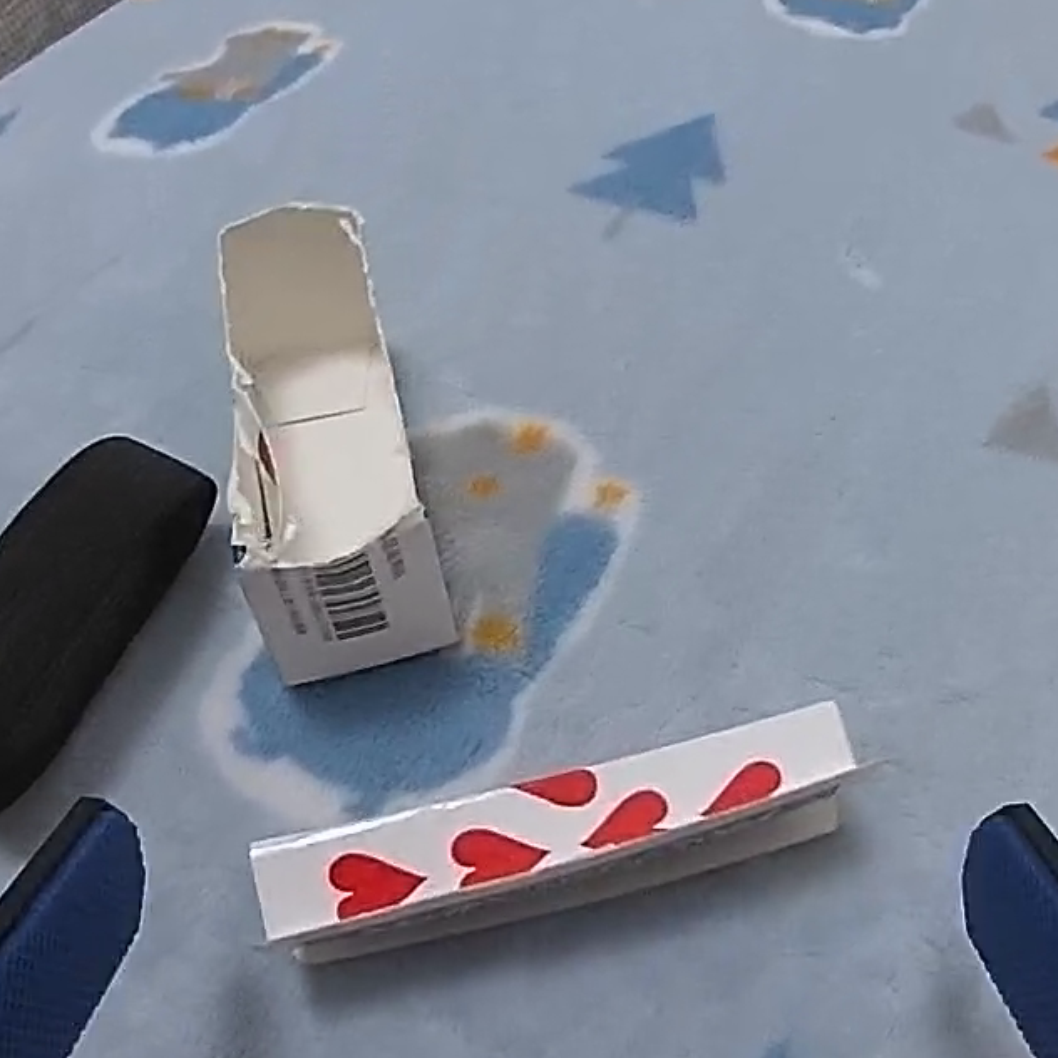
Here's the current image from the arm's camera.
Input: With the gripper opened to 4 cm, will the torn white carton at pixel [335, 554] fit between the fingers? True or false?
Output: True.
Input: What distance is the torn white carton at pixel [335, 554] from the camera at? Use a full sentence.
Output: From where the picture was taken, the torn white carton at pixel [335, 554] is about 13.6 cm away.
